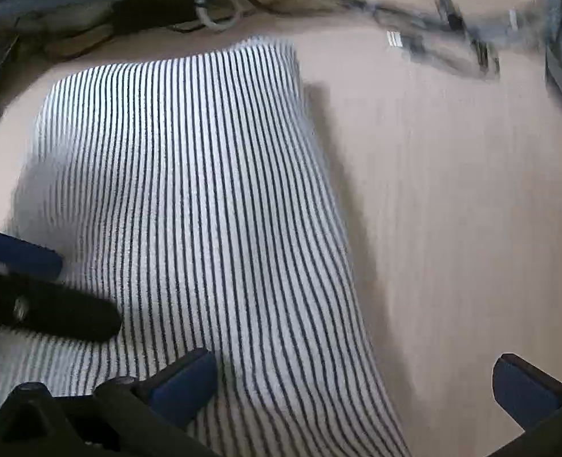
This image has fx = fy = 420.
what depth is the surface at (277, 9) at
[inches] 17.1 in.
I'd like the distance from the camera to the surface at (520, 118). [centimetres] 29.3 cm.
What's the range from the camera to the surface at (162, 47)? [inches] 15.4 in.
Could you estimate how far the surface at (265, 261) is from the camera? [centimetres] 19.0 cm.
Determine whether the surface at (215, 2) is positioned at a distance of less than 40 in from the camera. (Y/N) Y.
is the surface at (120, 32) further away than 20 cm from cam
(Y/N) Y.
